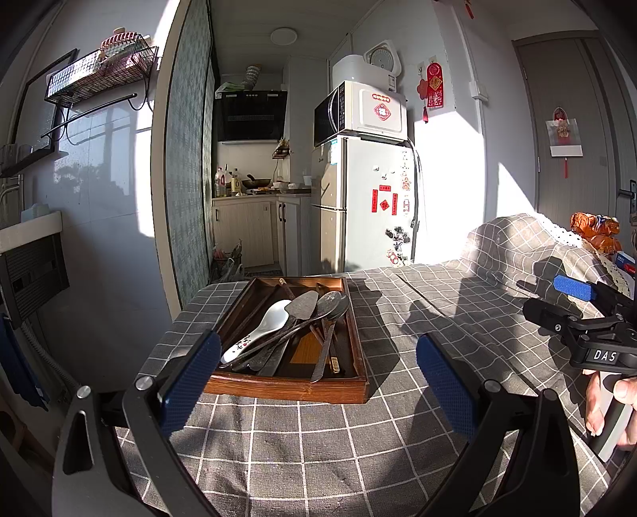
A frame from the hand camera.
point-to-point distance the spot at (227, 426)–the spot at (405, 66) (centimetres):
155.8
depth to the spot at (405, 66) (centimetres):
95.0
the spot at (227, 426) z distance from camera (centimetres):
17.2
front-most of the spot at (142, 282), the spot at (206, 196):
spot at (142, 282)
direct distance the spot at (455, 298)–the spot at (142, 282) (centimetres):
82.5
